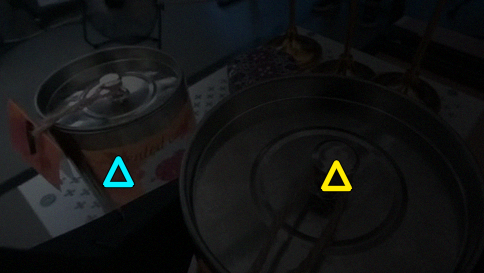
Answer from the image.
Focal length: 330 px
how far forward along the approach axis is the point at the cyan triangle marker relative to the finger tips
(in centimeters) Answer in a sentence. The fingertips would come level with the point at the cyan triangle marker after a forward move of 5.9 cm.
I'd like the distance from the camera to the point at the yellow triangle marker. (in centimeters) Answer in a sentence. Along the camera's viewing axis, the point at the yellow triangle marker is 8.6 cm out.
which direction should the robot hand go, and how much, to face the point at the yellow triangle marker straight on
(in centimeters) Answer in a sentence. Before approaching the point at the yellow triangle marker, the arm must first move 0.3 cm right and 1.4 cm up.
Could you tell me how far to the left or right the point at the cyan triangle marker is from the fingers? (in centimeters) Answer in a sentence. The off-center distance of the point at the cyan triangle marker from the gripper centerline is 9.9 cm left.
